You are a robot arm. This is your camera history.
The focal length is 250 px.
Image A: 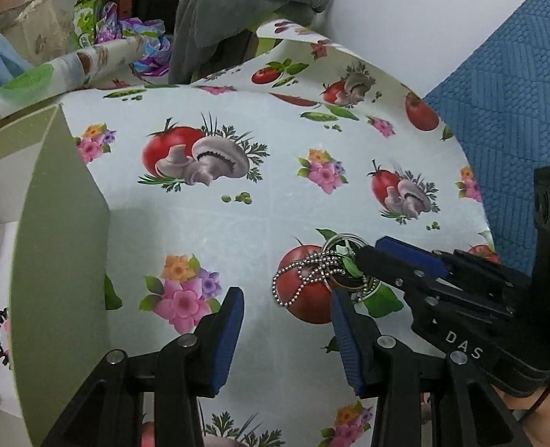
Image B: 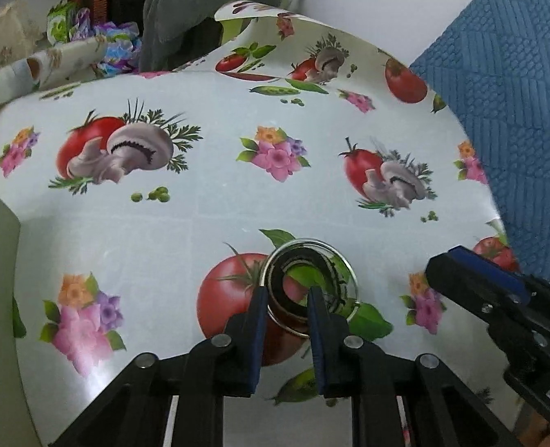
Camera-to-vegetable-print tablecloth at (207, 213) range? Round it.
approximately 15 cm
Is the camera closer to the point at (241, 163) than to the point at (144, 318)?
no
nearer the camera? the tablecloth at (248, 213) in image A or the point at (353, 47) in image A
the tablecloth at (248, 213) in image A
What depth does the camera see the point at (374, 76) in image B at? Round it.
approximately 29 cm
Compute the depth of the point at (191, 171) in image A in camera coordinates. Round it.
approximately 21 cm
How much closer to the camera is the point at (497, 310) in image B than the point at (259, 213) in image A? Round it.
14 cm
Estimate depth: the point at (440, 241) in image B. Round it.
approximately 21 cm
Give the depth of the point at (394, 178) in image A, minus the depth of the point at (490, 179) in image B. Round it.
8 cm
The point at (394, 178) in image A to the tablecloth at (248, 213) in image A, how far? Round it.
approximately 20 cm
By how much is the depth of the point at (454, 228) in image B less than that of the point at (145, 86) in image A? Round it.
4 cm
